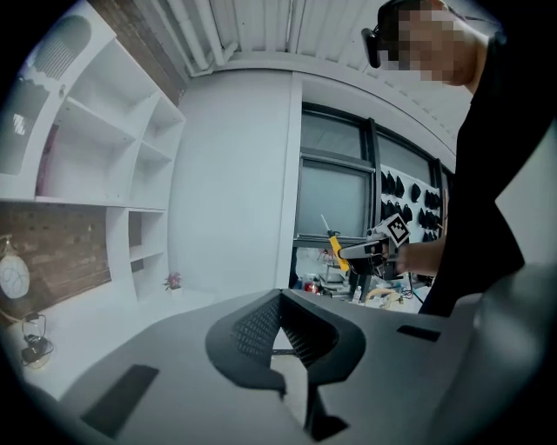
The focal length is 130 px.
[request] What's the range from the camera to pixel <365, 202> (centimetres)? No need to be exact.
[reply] 131 cm or so.
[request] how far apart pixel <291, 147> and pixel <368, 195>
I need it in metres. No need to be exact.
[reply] About 1.01 m.
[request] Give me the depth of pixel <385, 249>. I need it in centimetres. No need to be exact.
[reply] That's 27 cm.
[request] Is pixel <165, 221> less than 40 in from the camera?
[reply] yes
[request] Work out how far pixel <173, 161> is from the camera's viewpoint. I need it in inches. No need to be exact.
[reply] About 27 in.
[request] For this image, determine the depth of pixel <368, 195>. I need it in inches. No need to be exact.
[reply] The depth is 50 in.
